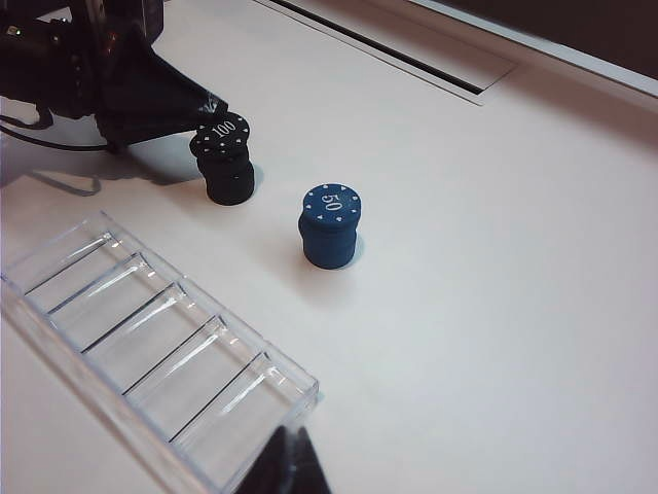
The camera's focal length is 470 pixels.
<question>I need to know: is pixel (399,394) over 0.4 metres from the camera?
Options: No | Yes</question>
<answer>No</answer>
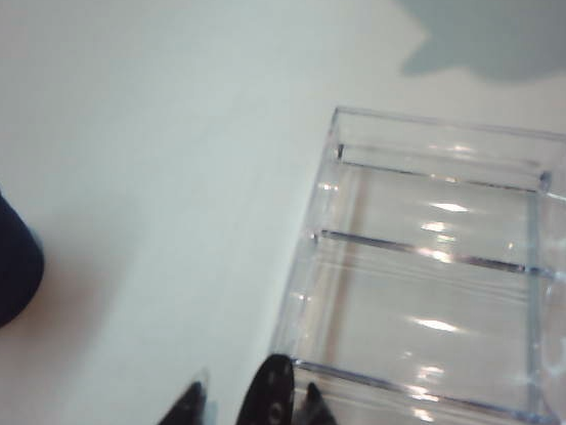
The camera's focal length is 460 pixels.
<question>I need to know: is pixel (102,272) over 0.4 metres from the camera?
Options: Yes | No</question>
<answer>No</answer>
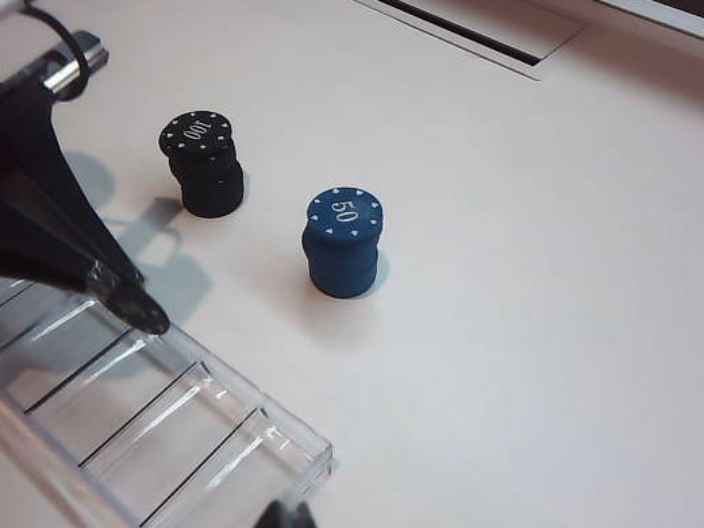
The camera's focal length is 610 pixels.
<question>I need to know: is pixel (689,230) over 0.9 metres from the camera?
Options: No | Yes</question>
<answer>No</answer>
